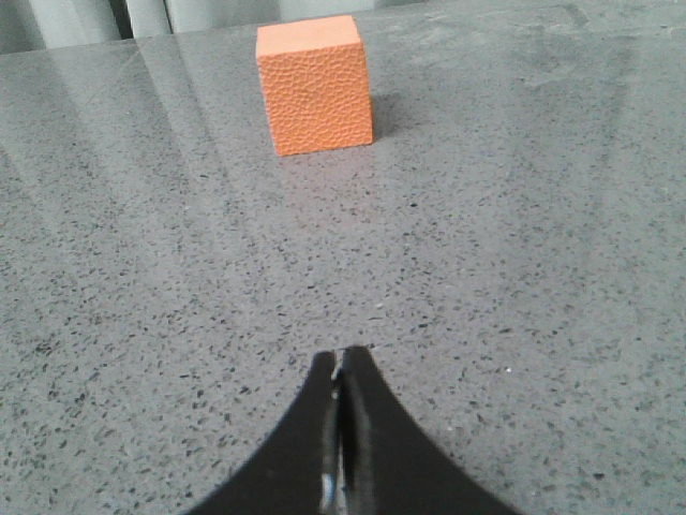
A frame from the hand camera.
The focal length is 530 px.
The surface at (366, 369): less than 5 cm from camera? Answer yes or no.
No.
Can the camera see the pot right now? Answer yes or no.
No.
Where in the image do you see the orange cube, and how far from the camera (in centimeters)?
(313, 82), 29 cm
